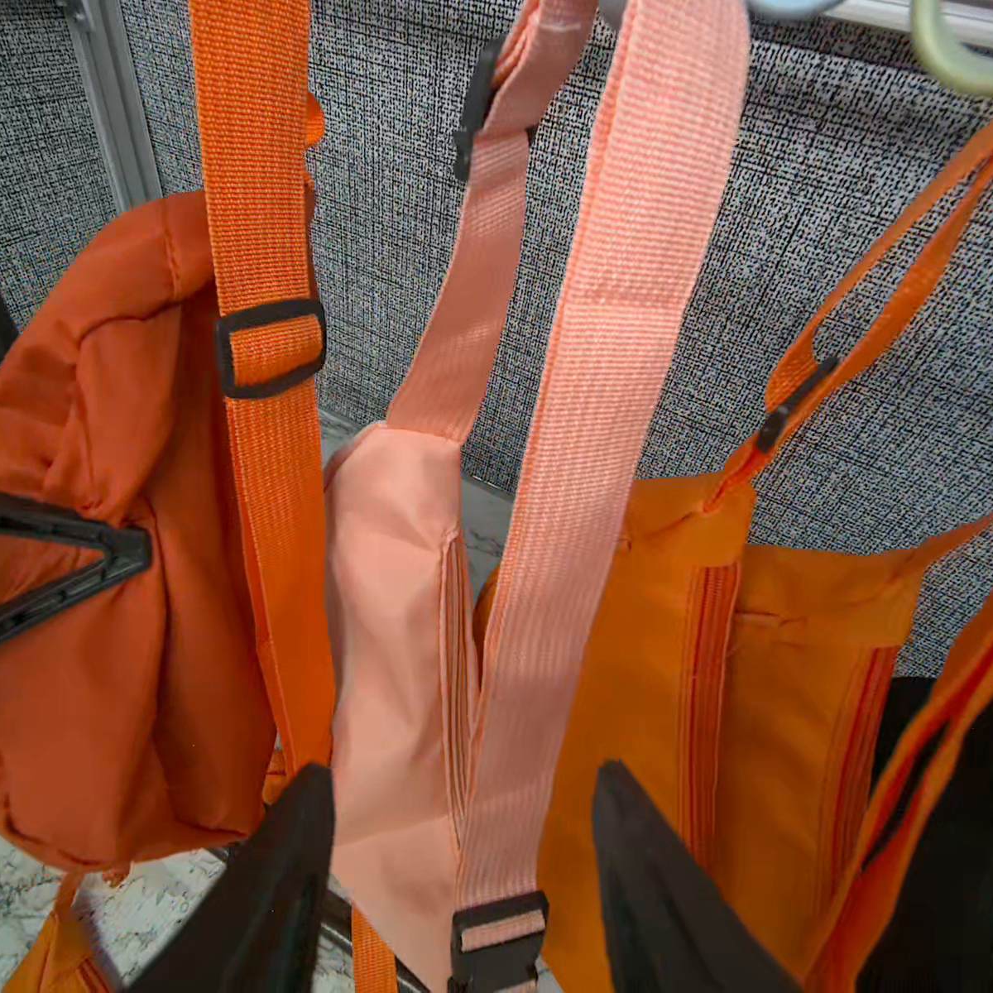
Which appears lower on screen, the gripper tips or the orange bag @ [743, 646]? The gripper tips are lower in the camera image.
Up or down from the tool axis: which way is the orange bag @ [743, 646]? Move the gripper down.
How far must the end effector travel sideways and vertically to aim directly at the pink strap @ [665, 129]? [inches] I'd say 1.5 in right and 3.8 in up.
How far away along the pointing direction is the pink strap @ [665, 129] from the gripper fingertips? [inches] 2.6 in ahead.
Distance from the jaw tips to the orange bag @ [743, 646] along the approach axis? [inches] 4.6 in from the fingertips.
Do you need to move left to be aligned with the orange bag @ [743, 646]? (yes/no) no
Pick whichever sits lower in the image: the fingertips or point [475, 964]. In the image, point [475, 964] appears lower than the fingertips.
